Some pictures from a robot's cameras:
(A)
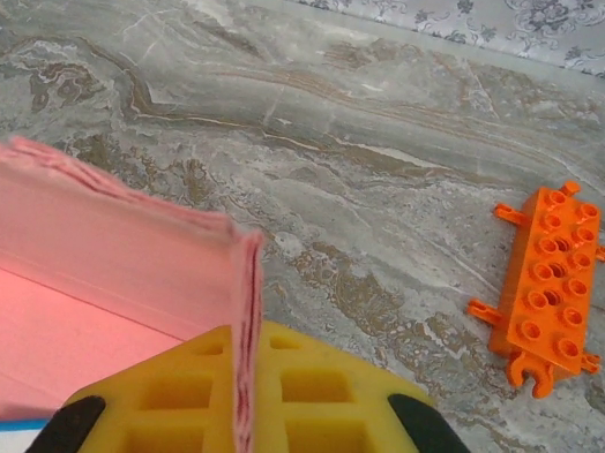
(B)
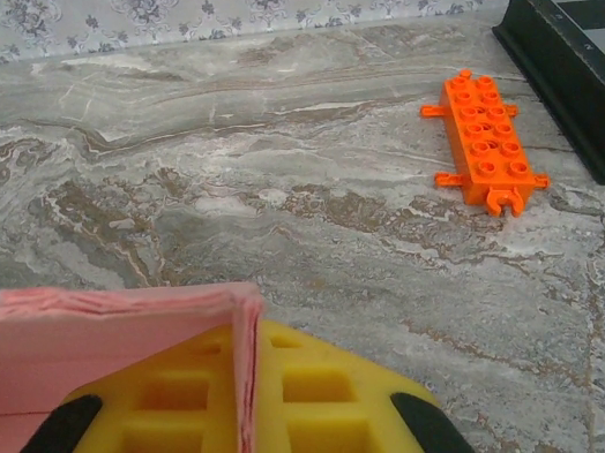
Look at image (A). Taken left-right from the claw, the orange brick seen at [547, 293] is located fifteen centimetres to the right.
